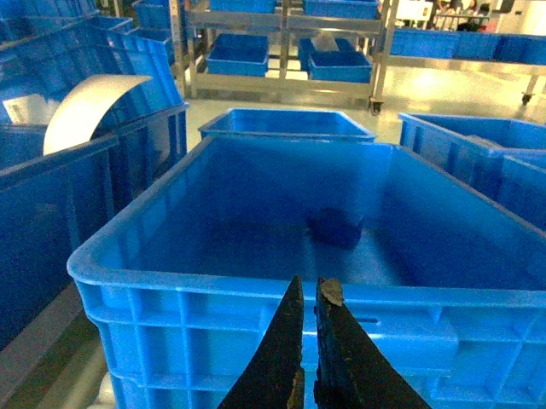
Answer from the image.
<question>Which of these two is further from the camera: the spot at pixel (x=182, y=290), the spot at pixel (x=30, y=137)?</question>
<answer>The spot at pixel (x=30, y=137).</answer>
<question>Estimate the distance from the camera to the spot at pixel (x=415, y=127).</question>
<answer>86.5 cm.</answer>
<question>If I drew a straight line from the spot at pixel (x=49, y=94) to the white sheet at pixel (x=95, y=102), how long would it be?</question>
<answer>14.0 cm.</answer>
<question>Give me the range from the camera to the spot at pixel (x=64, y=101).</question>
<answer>51.4 cm.</answer>
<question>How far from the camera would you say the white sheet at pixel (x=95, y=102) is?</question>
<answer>49.8 cm.</answer>
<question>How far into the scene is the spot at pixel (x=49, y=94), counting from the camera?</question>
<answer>56.9 cm.</answer>
